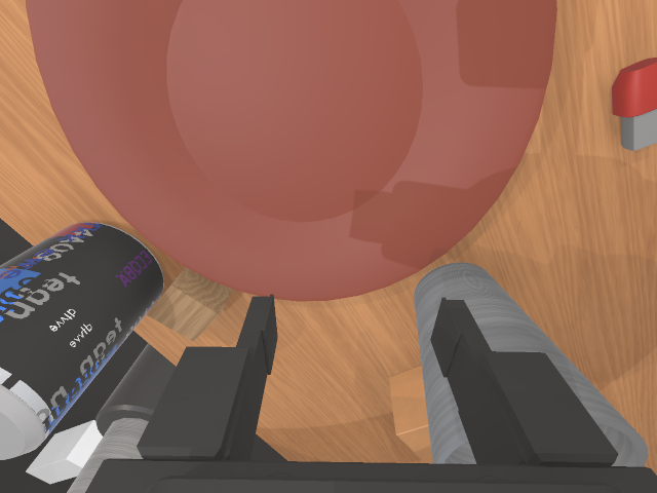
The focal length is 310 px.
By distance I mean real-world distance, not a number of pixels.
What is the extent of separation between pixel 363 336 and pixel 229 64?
0.199 metres

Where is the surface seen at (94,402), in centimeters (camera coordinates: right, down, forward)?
(-150.9, 100.5, 197.7)

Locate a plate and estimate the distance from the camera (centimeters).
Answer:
(298, 126), 16.0 centimeters

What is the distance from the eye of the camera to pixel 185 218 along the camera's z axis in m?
0.180

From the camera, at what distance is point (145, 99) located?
6.03 inches

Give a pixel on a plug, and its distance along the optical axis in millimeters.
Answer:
(636,104), 137 millimeters

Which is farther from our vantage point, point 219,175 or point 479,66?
point 219,175

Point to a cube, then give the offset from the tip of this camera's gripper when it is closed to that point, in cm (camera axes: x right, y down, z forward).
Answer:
[190,304], offset (-9.4, 1.2, 8.5)

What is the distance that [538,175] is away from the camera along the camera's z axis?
6.68 inches

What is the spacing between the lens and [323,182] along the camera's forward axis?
17.4 centimetres

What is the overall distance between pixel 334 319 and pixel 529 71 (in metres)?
0.185

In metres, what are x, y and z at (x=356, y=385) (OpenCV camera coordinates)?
(0.025, 0.124, 0.273)

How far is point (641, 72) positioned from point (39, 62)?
262mm

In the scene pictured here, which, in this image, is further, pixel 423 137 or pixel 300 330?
pixel 300 330

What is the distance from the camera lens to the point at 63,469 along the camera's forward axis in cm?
195.7

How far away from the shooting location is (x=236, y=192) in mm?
180

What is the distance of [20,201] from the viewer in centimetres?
19.6

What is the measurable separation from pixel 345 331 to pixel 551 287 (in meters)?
0.147

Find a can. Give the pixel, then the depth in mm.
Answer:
(66, 323), 145 mm

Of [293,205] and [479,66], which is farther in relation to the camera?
[293,205]

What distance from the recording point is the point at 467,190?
15.8 centimetres
